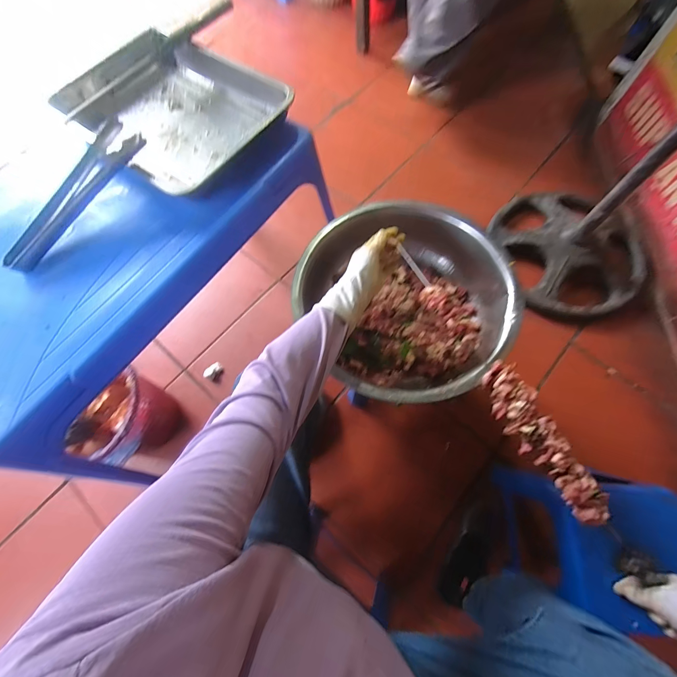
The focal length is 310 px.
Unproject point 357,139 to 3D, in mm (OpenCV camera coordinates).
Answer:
(83, -862, 1350)

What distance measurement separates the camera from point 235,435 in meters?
0.270

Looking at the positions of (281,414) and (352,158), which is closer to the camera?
(281,414)

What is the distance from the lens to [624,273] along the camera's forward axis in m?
0.987

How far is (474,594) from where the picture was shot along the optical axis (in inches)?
23.34

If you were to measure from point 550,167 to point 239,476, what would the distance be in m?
1.487

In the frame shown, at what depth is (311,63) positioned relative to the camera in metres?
1.424

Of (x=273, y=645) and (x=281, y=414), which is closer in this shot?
(x=273, y=645)

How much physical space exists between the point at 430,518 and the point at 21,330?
897 mm

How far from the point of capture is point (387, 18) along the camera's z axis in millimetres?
1471

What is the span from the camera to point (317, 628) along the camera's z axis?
0.815ft

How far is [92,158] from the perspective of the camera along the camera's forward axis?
0.494 m

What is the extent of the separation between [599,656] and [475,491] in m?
0.420

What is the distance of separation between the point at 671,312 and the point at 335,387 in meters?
1.008

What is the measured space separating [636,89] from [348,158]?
1009mm

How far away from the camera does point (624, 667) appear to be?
1.138 feet

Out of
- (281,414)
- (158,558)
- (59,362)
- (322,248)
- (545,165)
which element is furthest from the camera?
(545,165)

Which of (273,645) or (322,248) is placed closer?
(273,645)

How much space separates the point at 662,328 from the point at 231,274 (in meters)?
1.327

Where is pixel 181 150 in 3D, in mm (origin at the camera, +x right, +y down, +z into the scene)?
(-272, -324, 538)

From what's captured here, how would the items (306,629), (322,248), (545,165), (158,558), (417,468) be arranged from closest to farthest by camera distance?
(158,558) → (306,629) → (322,248) → (417,468) → (545,165)

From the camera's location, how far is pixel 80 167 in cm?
48.8

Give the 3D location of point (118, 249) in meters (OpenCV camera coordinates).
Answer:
(-0.354, -0.143, 0.502)
